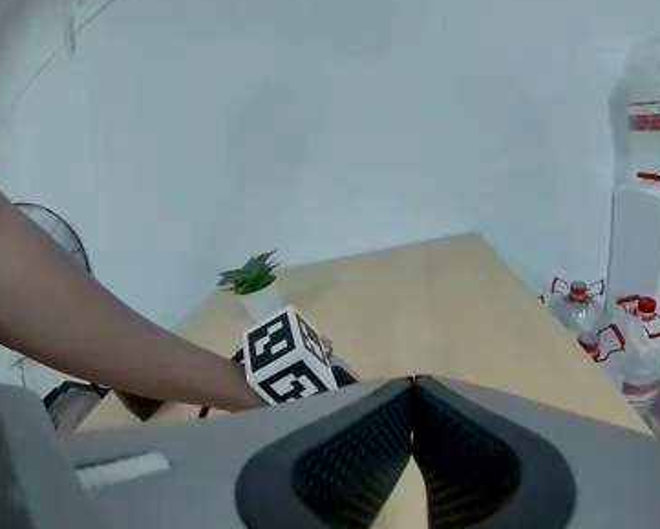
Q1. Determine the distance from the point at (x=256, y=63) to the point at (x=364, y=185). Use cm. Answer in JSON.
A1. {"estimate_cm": 59.7}

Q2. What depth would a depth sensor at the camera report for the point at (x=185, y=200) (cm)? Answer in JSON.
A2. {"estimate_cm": 113.5}

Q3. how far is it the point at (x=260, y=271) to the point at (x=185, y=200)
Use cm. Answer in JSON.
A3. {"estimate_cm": 65.4}

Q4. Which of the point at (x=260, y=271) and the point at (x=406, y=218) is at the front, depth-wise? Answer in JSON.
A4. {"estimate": "point at (x=260, y=271)"}

